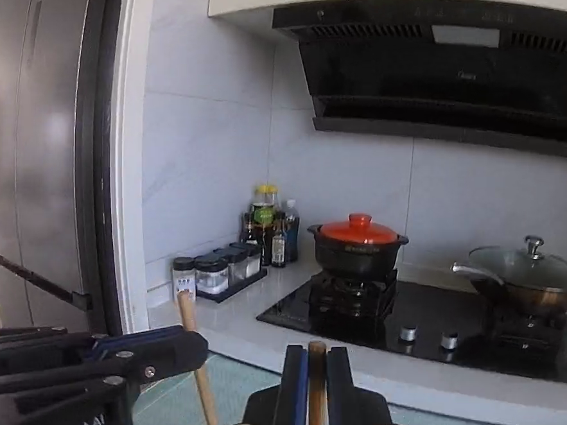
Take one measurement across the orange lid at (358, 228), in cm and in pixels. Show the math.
Real span ≈ 17.3 cm
Edge pixels: (321, 226), (392, 230)
Span in pixels = sqrt((392 - 321)^2 + (230 - 226)^2) = 71 px
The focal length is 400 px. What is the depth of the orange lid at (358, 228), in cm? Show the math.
Depth = focal length * real span / span in pixels = 400 * 17.3 / 71 = 97.5 cm
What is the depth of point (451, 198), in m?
1.11
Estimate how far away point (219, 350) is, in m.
0.81
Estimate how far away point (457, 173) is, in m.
1.09
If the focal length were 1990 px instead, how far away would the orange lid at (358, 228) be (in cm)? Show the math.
Depth = focal length * real span / span in pixels = 1990 * 17.3 / 71 = 484.9 cm
